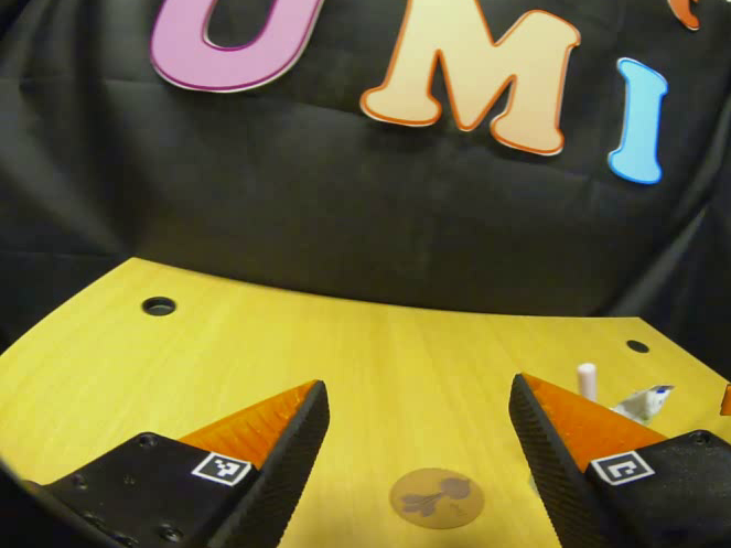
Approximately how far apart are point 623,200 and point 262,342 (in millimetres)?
686

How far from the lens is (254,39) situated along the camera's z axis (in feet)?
1.206

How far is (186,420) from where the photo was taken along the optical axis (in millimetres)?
271

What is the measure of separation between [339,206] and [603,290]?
584 mm

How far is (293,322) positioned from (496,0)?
642 mm

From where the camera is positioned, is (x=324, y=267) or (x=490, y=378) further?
(x=324, y=267)

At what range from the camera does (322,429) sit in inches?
5.32

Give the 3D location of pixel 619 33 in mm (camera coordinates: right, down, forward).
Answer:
(462, -513, 384)

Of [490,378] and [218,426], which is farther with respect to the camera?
[490,378]

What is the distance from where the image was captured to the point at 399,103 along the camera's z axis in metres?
0.440

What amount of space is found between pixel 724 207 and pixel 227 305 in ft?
3.632

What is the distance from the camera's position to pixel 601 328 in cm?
62.5

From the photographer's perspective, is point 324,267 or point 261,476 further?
point 324,267

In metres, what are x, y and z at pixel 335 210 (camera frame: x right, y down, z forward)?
(-0.045, -0.106, 0.512)

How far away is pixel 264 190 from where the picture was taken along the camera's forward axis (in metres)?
0.486

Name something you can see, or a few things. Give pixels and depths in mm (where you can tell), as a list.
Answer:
- yellow wooden table [401, 358]: 449 mm
- toothbrush [587, 378]: 198 mm
- round brown coaster [437, 497]: 240 mm
- toothpaste [644, 401]

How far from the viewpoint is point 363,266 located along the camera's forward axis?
0.560 m

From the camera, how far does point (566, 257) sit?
0.585 m
